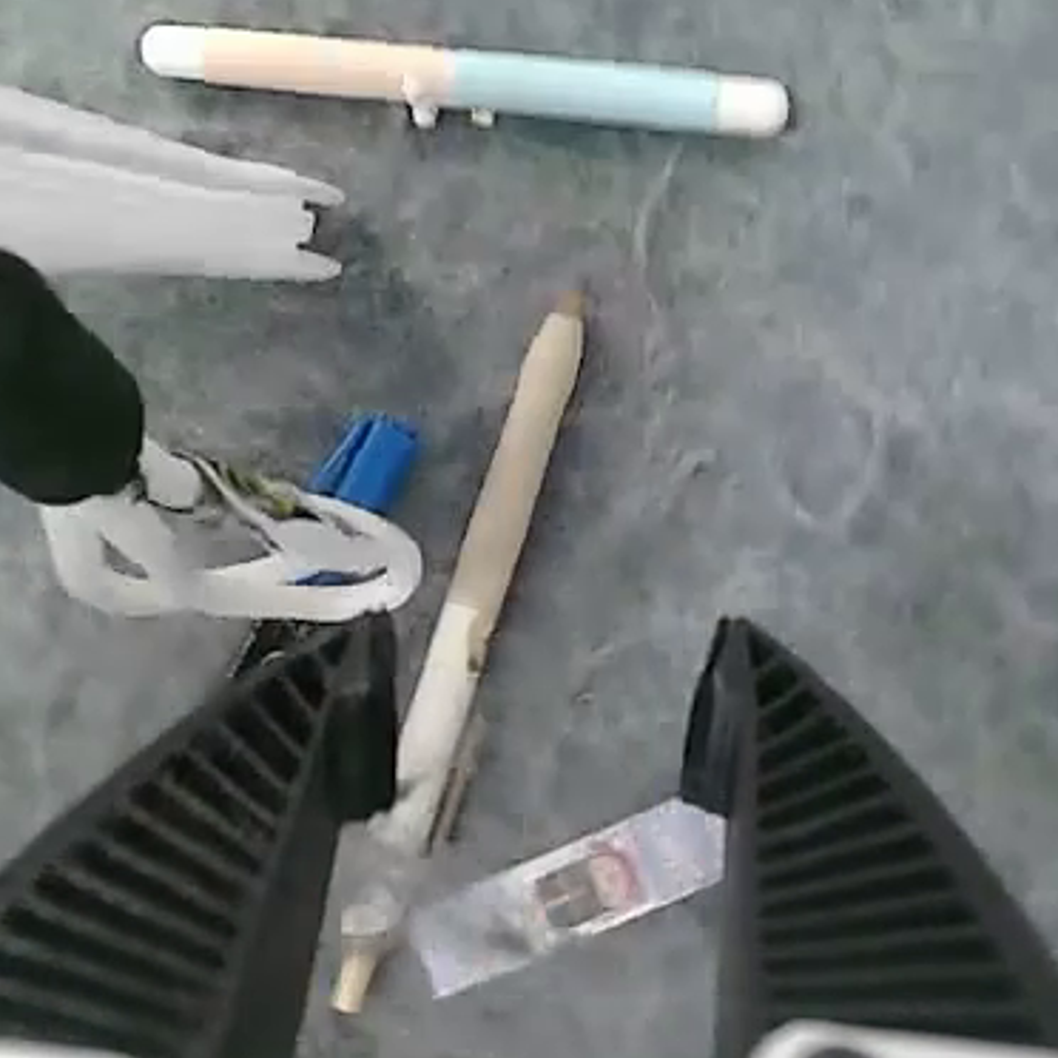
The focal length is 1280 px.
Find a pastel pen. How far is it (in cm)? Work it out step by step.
Pixel: (465, 83)
Edge pixels: (141, 60), (790, 116)
Size in pixels = √((790 - 141)² + (116 - 60)²) = 651 px
Real size ≈ 14.7 cm
Distance = focal length · real size / size in pixels = 1280 · 14.7 / 651 = 28.9 cm
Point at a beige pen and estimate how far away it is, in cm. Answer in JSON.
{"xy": [499, 513], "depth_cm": 25.3}
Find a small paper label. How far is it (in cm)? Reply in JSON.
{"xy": [550, 891], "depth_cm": 24.0}
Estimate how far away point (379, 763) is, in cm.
12.3
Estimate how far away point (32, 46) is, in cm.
31.4
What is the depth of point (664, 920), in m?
0.235
